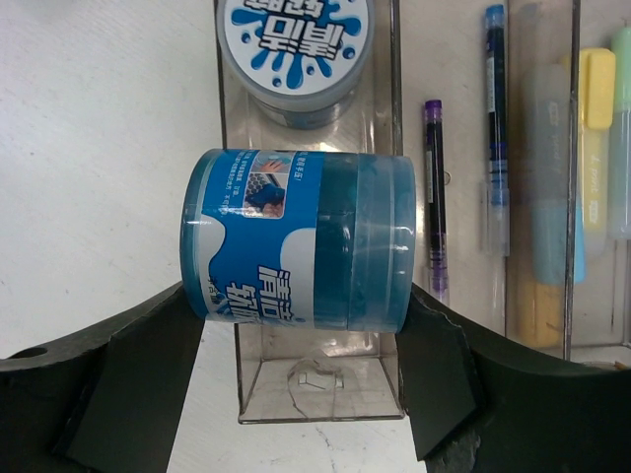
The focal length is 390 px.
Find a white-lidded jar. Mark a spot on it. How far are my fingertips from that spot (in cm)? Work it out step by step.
Where the fingertips would meet: pixel (299, 285), depth ≈ 14.9 cm
White-lidded jar: pixel (297, 53), depth ≈ 15.5 cm
Ahead = object depth - fingertip depth = 15.5 - 14.9 = 0.6 cm
Right of the fingertips ≈ -0.1 cm
Down from the fingertips ≈ -9.3 cm
Straight-line distance = √(ahead² + right² + down²) = √(0.6² + (-0.1)² + (-9.3)²) = 9.3 cm
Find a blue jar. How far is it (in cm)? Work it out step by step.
Location: (306, 246)
Opposite edges: (182, 233), (414, 245)
Size in the image = √((414 - 182)² + (245 - 233)²) = 232 px
Actual size ≈ 6.9 cm
Distance from the camera = focal length · actual size / size in the image = 390 · 6.9 / 232 = 11.6 cm
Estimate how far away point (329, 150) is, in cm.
22.9
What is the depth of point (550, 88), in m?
0.202
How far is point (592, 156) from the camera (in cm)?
21.5
